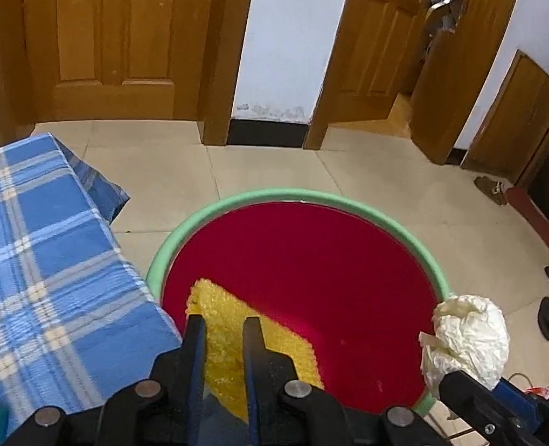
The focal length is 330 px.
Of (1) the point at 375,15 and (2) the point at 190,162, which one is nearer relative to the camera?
(2) the point at 190,162

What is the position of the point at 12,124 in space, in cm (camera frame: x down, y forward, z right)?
(-41.6, 96.4, -101.3)

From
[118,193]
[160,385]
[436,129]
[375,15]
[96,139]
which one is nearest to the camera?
[160,385]

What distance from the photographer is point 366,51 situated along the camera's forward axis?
5.101 feet

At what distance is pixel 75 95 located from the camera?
1.18 m

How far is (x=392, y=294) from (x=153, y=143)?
1194 mm

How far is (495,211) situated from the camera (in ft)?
5.40

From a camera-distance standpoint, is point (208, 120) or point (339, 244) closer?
point (339, 244)

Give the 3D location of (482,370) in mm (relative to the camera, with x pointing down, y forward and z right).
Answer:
(73, 134, 111)

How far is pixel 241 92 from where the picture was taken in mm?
1212

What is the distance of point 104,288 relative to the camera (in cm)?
18.1

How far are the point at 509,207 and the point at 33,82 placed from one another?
270.7 centimetres

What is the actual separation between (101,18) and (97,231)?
127.0cm

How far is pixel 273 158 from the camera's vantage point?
4.493 feet

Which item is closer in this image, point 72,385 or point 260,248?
point 72,385

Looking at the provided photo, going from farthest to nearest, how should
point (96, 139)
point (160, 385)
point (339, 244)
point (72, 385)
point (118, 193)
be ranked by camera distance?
1. point (96, 139)
2. point (118, 193)
3. point (339, 244)
4. point (72, 385)
5. point (160, 385)

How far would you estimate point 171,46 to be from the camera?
46.72 inches

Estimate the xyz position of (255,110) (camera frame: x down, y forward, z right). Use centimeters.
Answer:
(-45.7, 129.4, -6.8)

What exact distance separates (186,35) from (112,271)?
1.28 metres

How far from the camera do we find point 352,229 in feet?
1.07

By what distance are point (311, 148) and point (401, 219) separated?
0.52 metres

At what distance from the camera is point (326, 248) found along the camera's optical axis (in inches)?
13.83

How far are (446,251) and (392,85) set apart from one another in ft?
3.85
